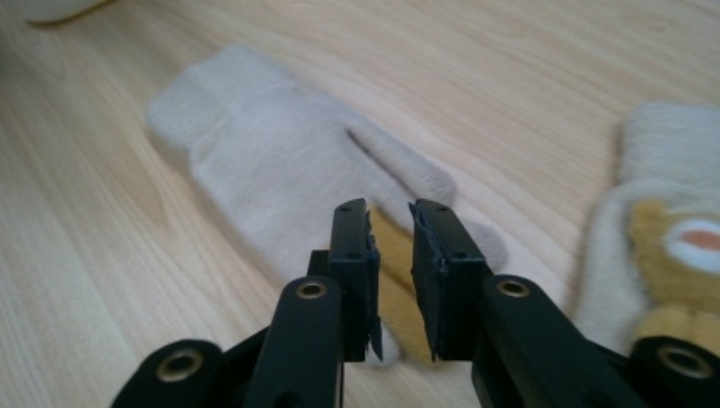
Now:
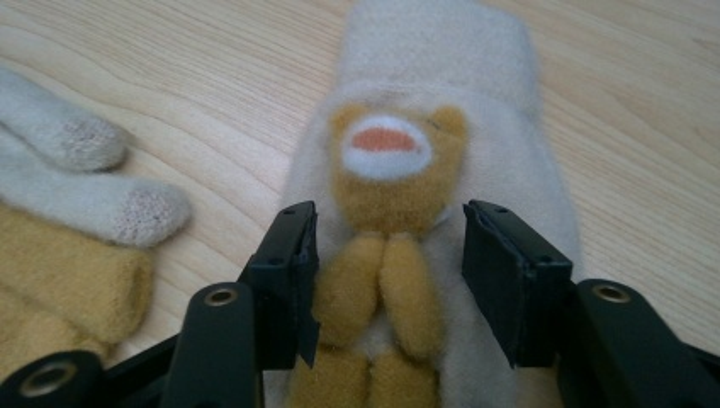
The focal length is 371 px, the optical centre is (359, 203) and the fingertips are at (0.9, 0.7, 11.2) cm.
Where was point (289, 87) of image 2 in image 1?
[569, 165]
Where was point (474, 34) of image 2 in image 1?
out of view
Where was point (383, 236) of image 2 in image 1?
[690, 311]
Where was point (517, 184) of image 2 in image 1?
out of view
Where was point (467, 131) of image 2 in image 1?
out of view
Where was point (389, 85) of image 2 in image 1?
[682, 188]
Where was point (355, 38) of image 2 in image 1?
[646, 140]
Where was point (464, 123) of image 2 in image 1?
out of view
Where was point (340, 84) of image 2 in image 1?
[633, 177]
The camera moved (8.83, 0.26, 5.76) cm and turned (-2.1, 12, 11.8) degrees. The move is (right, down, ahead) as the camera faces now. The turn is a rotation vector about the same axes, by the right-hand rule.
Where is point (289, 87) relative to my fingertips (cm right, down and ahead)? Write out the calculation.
Same point in image 1: (569, 165)
Lens distortion: small
Corrected for the turn = (569, 165) rotated by (2.1, -12, -11.8) degrees = (465, 124)
Disparity in x = 465 - 289 = 176 px
Pixels from centre = 465 - 359 = 106 px
Depth = (focal length · move right - pixels from centre · move ahead) / disparity = (371 · 8.83 - 106 · 5.76) / 176 = (3275.93 - 610.56) / 176 = 2665.37 / 176 = 15.1 cm
Right of the camera = (x - centre x) · depth / focal length = (289 - 359) · 15.1 / 371 = -2.8 cm
Down from the camera = (y - centre y) · depth / focal length = (87 - 203) · 15.1 / 371 = -4.7 cm
From the fingertips = (right, down, depth) - fingertips = (-2.8, -4.7, 15.1) - (0.9, 0.7, 11.2) = (-3.7, -5.4, 3.9) cm
Between the fingers? no
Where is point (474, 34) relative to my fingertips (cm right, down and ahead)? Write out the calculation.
Same point in image 1: out of view, so can't triangulate
Depth ≈ 14.3 cm
Right of the camera = (x - centre x) · depth / focal length = (474 - 359) · 14.3 / 371 = 4.4 cm
Down from the camera = (y - centre y) · depth / focal length = (34 - 203) · 14.3 / 371 = -6.5 cm
From the fingertips = (right, down, depth) - fingertips = (4.4, -6.5, 14.3) - (0.9, 0.7, 11.2) = (3.5, -7.2, 3.1) cm
Between the fingers? no
